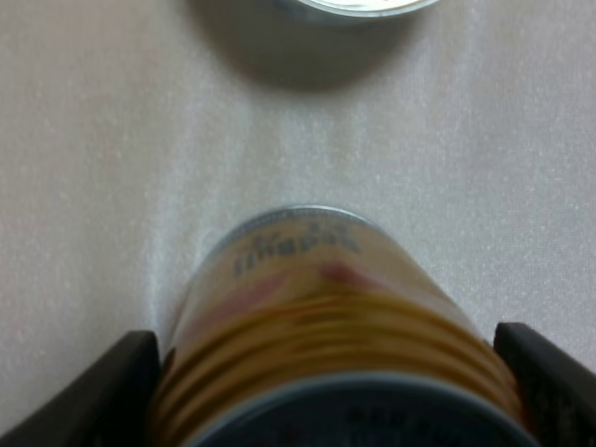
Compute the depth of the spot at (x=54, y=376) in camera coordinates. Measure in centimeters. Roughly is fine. 16
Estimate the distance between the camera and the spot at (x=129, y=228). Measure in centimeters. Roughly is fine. 16
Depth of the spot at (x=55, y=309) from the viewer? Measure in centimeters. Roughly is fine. 16
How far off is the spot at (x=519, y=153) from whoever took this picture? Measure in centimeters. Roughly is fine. 16
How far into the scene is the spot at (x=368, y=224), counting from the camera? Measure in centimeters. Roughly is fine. 16
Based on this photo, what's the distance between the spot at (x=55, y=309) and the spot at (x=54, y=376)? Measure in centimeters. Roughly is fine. 2
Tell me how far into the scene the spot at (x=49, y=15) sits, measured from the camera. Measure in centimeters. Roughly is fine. 14
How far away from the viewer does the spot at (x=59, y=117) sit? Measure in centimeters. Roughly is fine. 15
